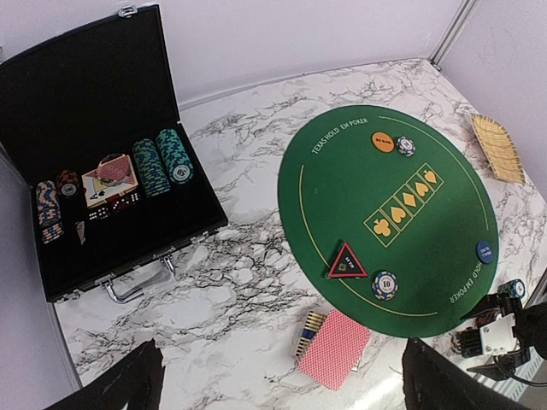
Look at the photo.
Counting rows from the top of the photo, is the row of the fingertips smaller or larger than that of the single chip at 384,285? The row number is larger for the fingertips.
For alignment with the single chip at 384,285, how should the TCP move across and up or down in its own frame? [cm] In gripper coordinates, pointing the fingers straight at the single chip at 384,285 calls for a shift of 15.8 cm right and 18.6 cm down.
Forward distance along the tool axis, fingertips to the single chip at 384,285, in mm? 261 mm forward.
